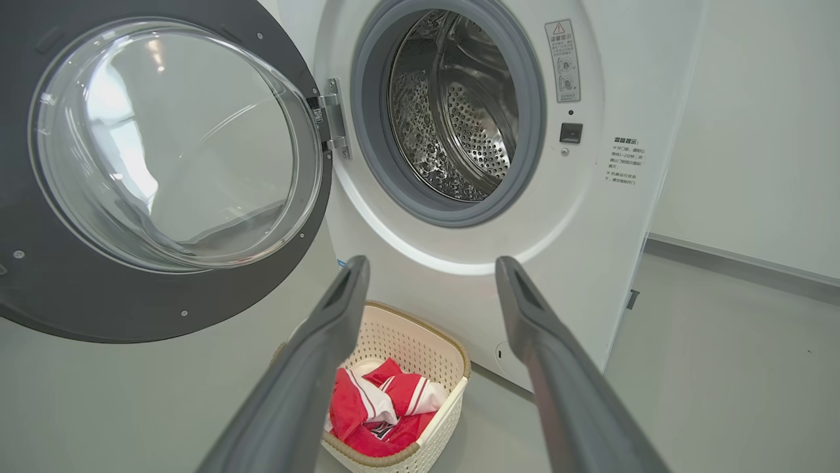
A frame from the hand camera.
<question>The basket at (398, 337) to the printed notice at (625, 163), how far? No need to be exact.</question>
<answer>17 in</answer>
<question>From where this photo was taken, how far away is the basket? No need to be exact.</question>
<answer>23 in</answer>
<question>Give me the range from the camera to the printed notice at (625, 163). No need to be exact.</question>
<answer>12 in</answer>
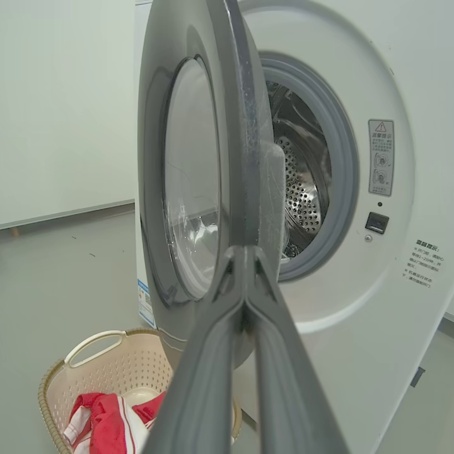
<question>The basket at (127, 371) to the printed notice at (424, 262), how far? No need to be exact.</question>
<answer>20 in</answer>
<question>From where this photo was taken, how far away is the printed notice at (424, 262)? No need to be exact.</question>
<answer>12 in</answer>
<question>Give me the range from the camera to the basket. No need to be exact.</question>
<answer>23 in</answer>
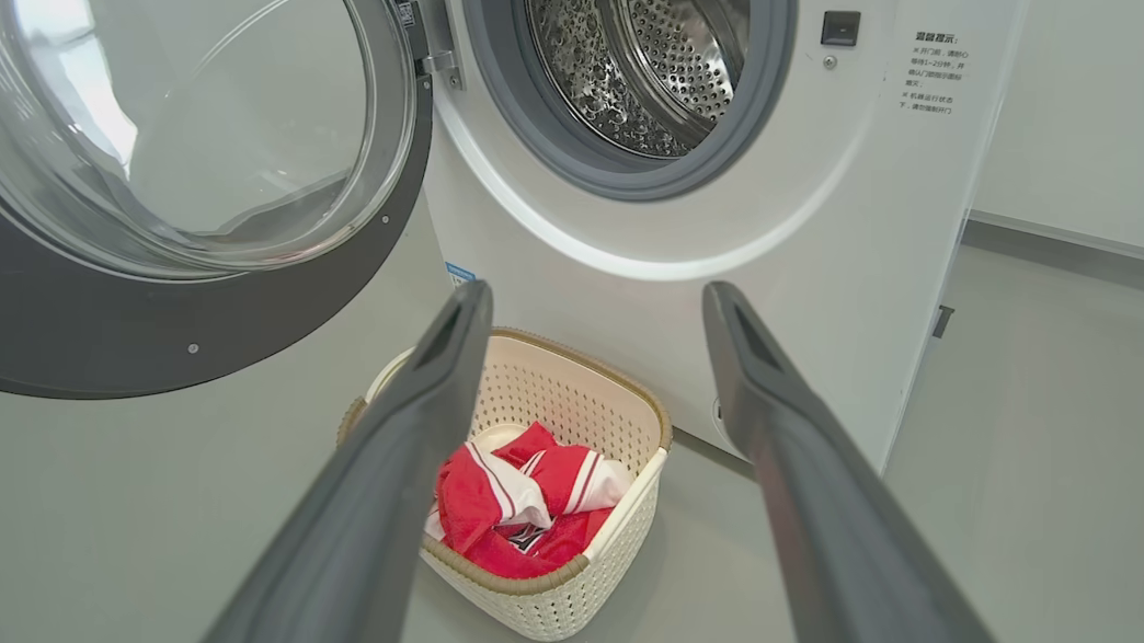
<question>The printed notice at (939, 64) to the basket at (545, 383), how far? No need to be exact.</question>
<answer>17 in</answer>
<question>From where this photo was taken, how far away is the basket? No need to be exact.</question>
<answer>23 in</answer>
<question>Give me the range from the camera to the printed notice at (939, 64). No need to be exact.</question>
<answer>12 in</answer>
